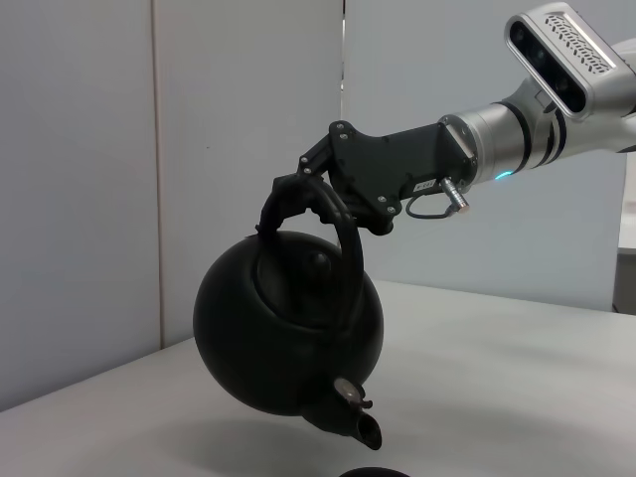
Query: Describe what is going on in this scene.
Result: A robot arm with a dark gripper is holding a round black kettle by its handle and tipping it so the spout points down. The rim of a dark object shows at the bottom edge, below the spout. The surface is white, with pale panels behind it.
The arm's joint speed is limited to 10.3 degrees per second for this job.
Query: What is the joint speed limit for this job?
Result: The joint speed limit is 10.3 degrees per second.
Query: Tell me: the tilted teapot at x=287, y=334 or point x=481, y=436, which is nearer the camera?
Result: tilted teapot at x=287, y=334
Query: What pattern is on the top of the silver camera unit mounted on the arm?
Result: Rows of small dark slots
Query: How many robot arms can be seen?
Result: There is one robot arm in view.
